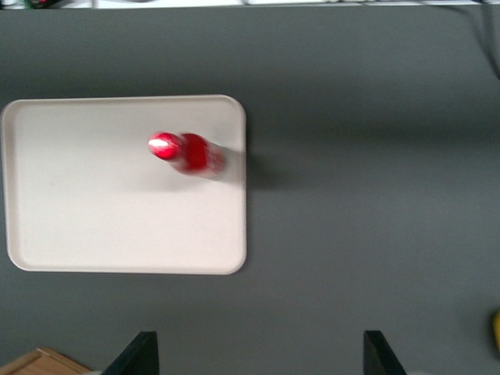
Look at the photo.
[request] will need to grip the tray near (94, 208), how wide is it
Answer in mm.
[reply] about 269 mm
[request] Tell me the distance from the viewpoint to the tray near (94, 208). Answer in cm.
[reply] about 54.4 cm
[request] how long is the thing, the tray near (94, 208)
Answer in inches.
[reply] about 15.3 in
